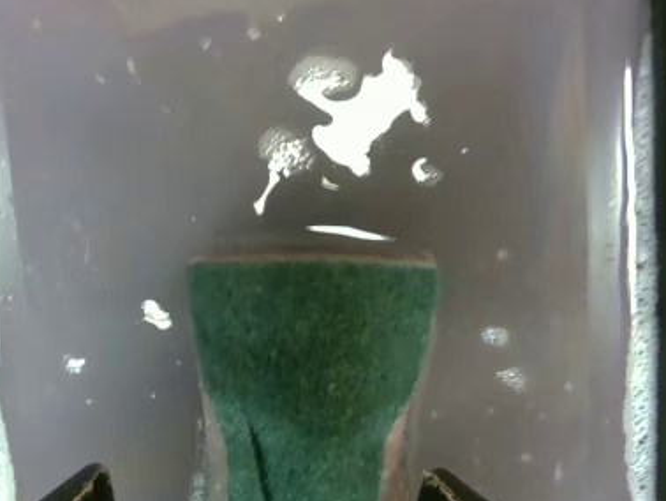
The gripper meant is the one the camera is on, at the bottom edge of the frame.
- Please report the up or down distance, in the wrist camera image, between the gripper's pointing line and the green sponge.
- 0.019 metres up in the tool frame.
- Where is the green sponge left-right relative to the gripper fingers, and how far?
- Just about 0.010 metres right.
- In the direction the gripper is pointing, how far off is the green sponge?
- That'd be 0.026 metres.
